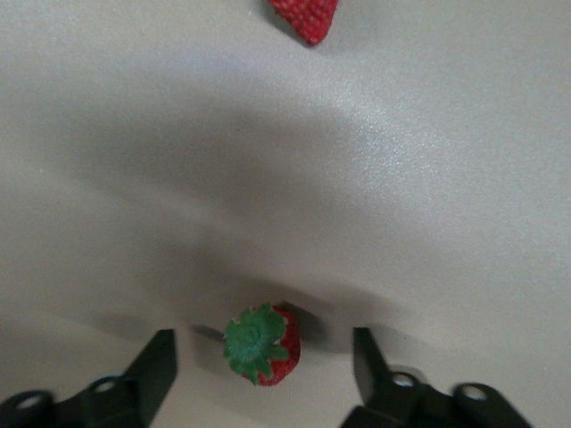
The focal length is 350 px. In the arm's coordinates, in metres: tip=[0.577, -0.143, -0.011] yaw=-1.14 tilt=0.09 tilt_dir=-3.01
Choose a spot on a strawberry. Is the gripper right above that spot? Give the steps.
Strawberry: pixel (264, 345)
Going straight down, the gripper lands at: (265, 340)
Error right in the image ≈ 0.003 m
Error up in the image ≈ 0.015 m
Image right, in the arm's axes = (cos(yaw), sin(yaw)) = (cos(-1.14), sin(-1.14)) = (0.418, -0.909)
Image up, in the arm's axes = (-sin(yaw), cos(yaw)) = (0.909, 0.418)
Move = error right × image right + error up × image up = 0.003 × (0.418, -0.909) + 0.015 × (0.909, 0.418) = (0.015, 0.004) m
Goal = tip + move = (0.577, -0.143) + (0.015, 0.004) = (0.592, -0.139) m
Distance to move = √(0.015² + 0.004²) = 0.016 m
Lined up (within 0.02 m)? 0.016 < 0.02, so yes
